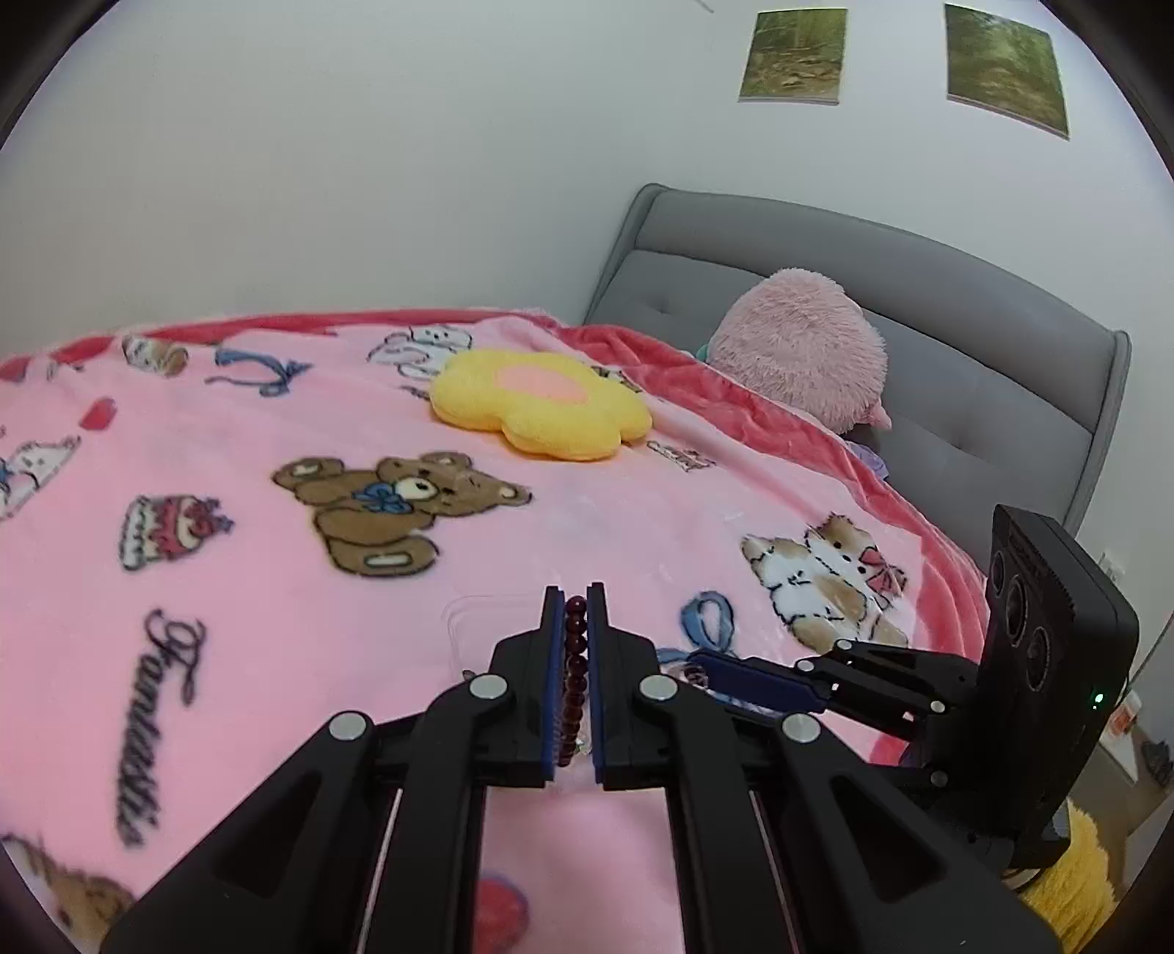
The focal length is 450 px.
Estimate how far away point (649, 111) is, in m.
1.140
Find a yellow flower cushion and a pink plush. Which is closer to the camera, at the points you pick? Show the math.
Yellow flower cushion: pixel (552, 405), depth ≈ 55.4 cm
Pink plush: pixel (797, 343), depth ≈ 81.1 cm
Depths: 55.4 < 81.1
Closer to the camera: yellow flower cushion
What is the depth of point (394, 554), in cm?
31.8
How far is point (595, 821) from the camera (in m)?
0.192
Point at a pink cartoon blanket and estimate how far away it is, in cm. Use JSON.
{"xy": [250, 538], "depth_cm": 27.5}
